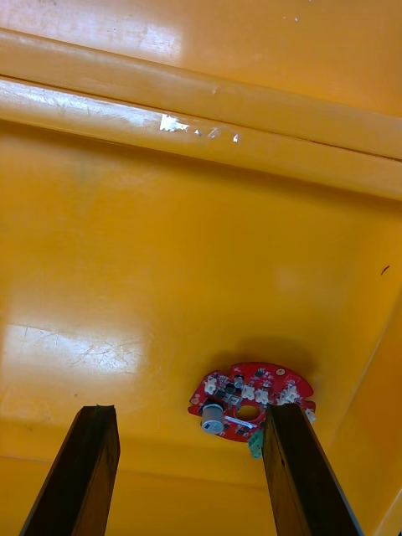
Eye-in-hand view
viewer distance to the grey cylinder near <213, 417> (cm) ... 23.7
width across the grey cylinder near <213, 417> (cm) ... 1.5
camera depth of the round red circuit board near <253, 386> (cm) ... 23.6
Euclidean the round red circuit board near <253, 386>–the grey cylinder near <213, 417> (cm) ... 3.7
